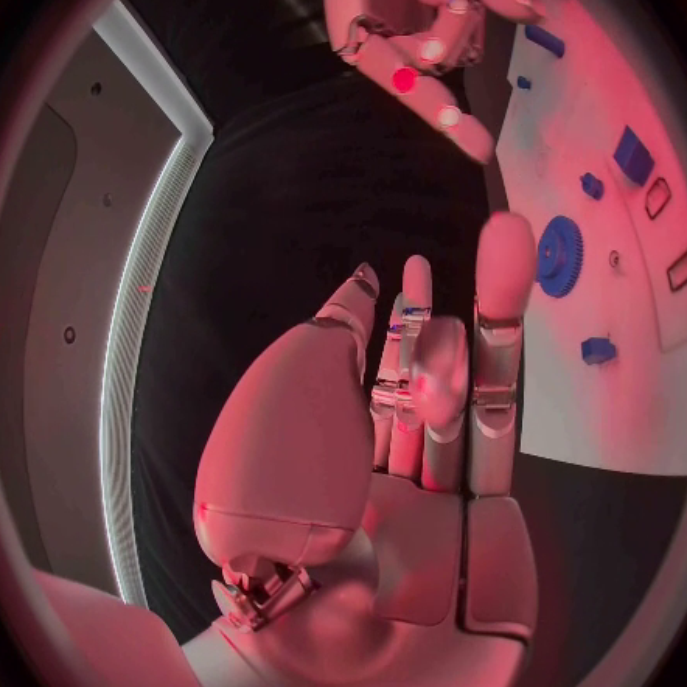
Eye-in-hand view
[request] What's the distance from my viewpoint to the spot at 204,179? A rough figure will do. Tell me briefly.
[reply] The camera sees the spot at 204,179 at a depth of 98 cm.
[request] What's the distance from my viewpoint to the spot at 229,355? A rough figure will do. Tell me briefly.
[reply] The camera sees the spot at 229,355 at a depth of 68 cm.
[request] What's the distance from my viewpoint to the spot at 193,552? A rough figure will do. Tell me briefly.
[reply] The camera sees the spot at 193,552 at a depth of 60 cm.
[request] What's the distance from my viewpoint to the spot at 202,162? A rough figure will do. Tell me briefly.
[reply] The camera sees the spot at 202,162 at a depth of 105 cm.
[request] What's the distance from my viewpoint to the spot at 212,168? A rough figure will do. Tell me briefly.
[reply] The camera sees the spot at 212,168 at a depth of 97 cm.
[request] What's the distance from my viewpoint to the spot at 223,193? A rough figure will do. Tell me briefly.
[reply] The camera sees the spot at 223,193 at a depth of 86 cm.
